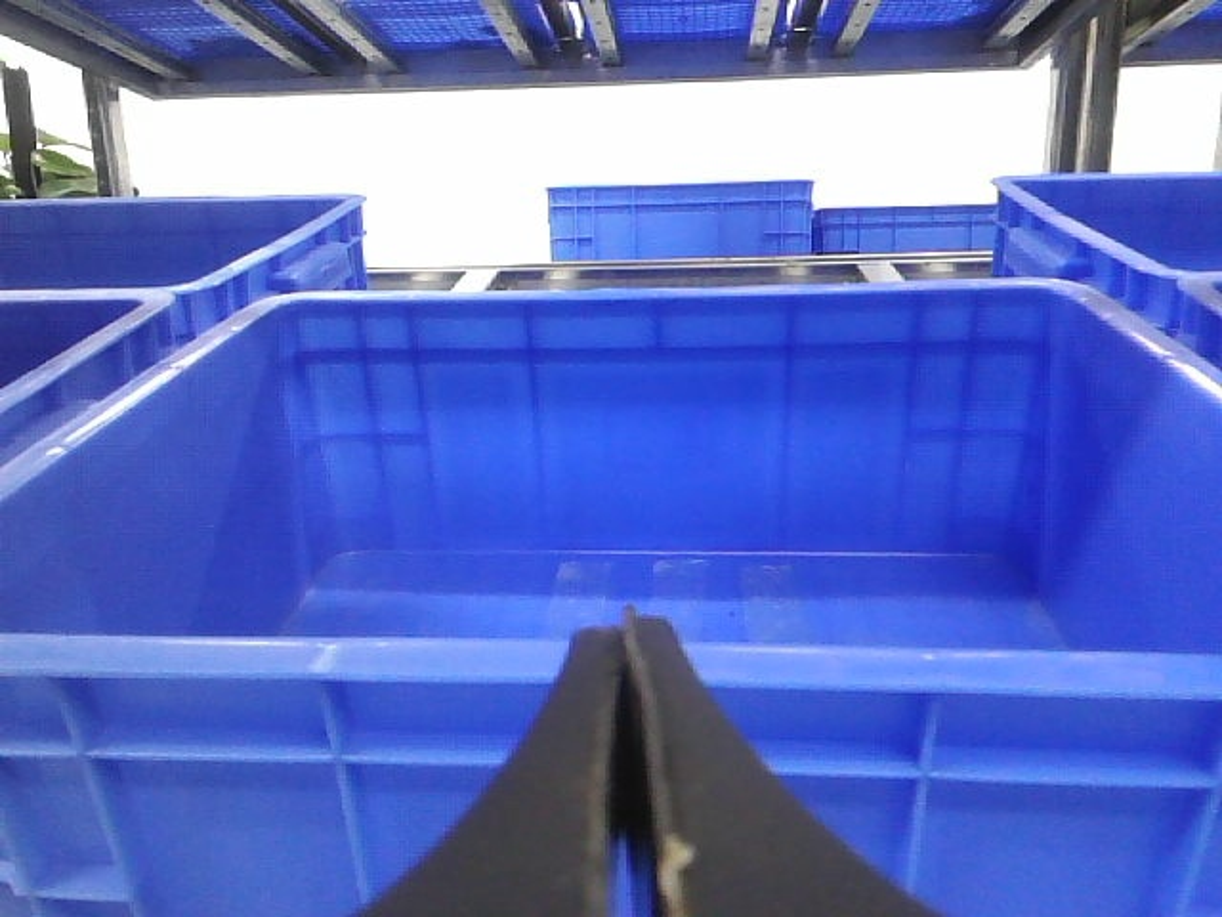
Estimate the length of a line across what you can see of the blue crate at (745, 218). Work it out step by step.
Actual size ≈ 42.2 cm
Edge pixels: (551, 224), (811, 217)
Apparent size = √((811 - 551)² + (224 - 217)²) = 260 px
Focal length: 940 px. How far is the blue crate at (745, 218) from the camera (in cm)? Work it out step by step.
Distance from the camera = focal length × actual size / apparent size = 940 × 42.2 / 260 = 152.6 cm
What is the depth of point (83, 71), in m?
1.970
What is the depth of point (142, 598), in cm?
37.6
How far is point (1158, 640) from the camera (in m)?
0.377
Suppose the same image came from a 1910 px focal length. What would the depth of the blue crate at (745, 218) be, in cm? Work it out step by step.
Distance from the camera = focal length × actual size / apparent size = 1910 × 42.2 / 260 = 310.0 cm
